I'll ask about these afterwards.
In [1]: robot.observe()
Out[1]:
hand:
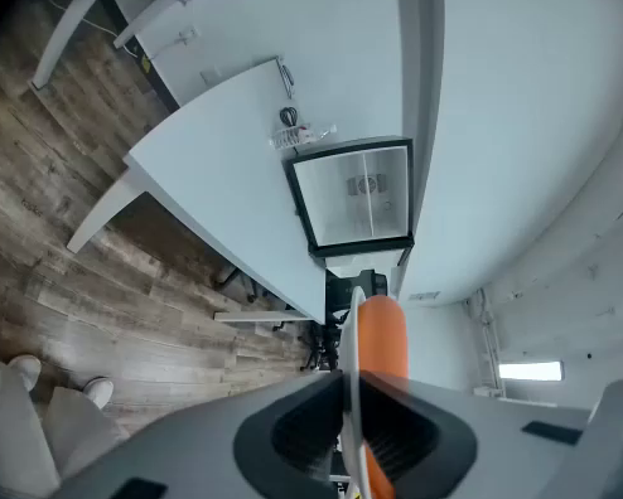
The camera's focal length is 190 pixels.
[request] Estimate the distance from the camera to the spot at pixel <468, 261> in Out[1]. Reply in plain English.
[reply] Approximately 185cm.
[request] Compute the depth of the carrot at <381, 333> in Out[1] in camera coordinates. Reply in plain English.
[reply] The carrot at <381, 333> in Out[1] sits about 12cm away.
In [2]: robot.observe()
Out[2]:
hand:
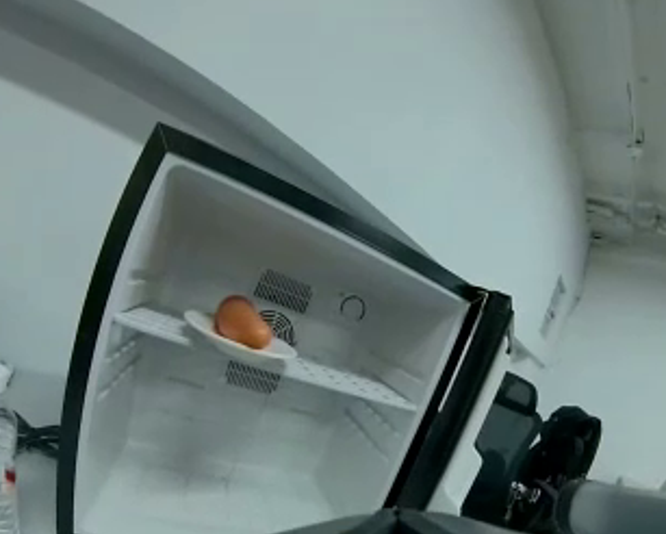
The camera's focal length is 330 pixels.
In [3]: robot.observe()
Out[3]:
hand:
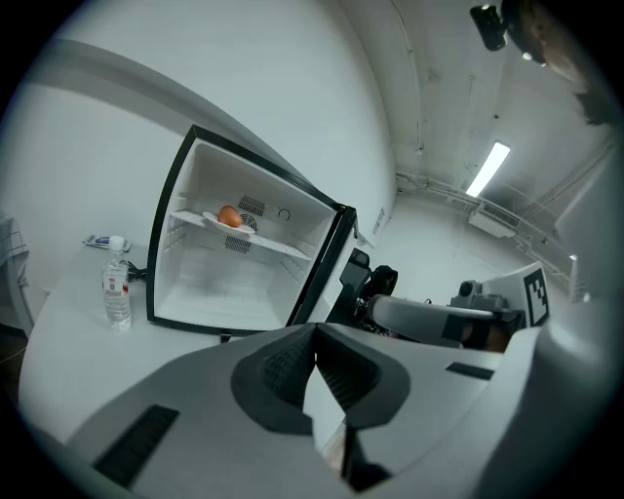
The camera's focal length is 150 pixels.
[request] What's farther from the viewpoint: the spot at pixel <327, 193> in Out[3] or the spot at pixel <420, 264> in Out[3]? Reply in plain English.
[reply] Farther: the spot at pixel <420, 264> in Out[3]
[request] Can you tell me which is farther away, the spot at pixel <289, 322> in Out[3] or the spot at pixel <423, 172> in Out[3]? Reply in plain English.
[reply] Probably the spot at pixel <423, 172> in Out[3].
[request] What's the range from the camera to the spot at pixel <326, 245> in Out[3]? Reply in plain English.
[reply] Depth: 42cm.
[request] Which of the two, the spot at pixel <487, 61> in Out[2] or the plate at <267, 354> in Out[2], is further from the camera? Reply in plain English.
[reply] The spot at pixel <487, 61> in Out[2] lies farther out.
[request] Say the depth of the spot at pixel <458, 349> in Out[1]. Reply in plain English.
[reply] Close to 264cm.
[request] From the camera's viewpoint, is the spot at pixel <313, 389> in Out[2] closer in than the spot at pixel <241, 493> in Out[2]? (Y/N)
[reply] N
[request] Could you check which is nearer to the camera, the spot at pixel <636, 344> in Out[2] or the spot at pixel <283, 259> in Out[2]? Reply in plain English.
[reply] The spot at pixel <283, 259> in Out[2] is closer.
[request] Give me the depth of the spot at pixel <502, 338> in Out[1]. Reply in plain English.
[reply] 189cm or so.
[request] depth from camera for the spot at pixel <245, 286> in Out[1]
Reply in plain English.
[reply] That's 154cm.
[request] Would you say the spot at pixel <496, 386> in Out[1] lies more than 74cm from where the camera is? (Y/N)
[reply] Y
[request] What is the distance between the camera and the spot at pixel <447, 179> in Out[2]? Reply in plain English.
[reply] Somewhere near 123cm.
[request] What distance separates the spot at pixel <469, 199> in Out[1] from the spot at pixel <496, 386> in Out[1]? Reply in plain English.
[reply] About 332cm apart.
